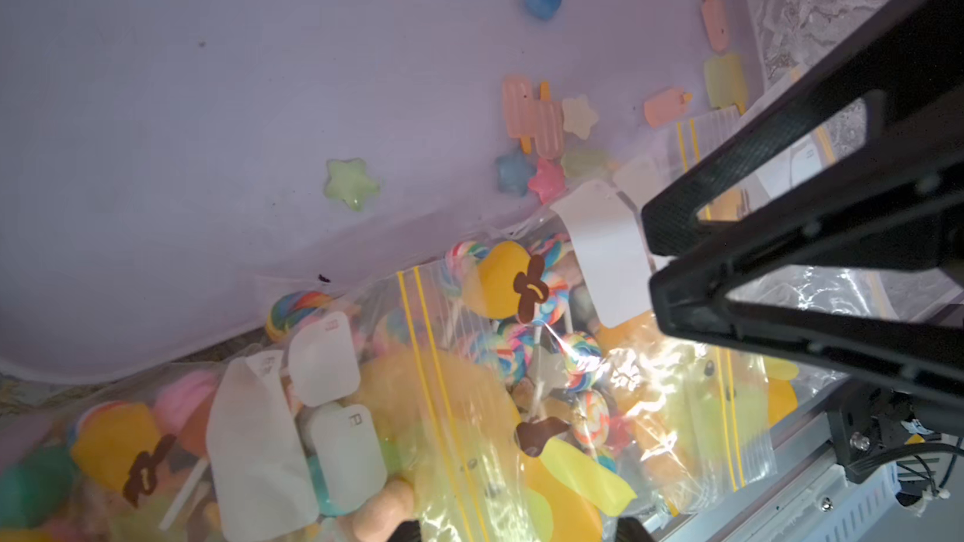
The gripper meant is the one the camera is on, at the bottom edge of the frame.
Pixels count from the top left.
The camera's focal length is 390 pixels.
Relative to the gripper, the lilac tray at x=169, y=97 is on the left.
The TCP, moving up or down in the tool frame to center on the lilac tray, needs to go 9.0 centimeters up.
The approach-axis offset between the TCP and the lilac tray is 10.1 centimeters.
